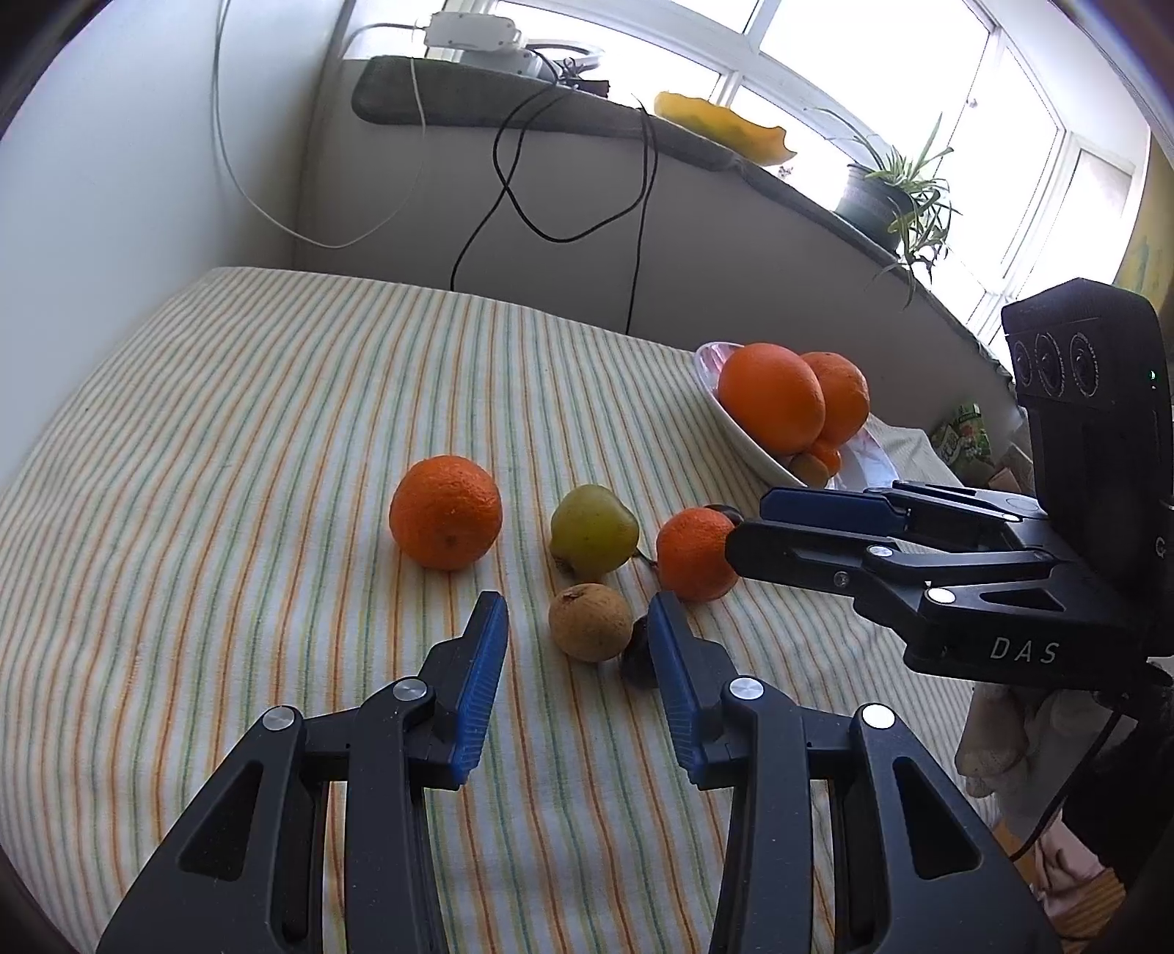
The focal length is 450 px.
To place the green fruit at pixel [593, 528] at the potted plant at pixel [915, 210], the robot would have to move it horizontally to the right in the image.
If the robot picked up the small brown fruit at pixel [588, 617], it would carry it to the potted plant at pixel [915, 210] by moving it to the right in the frame.
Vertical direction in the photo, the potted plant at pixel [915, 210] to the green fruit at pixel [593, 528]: down.
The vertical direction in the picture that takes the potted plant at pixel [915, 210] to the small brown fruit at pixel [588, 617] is down.
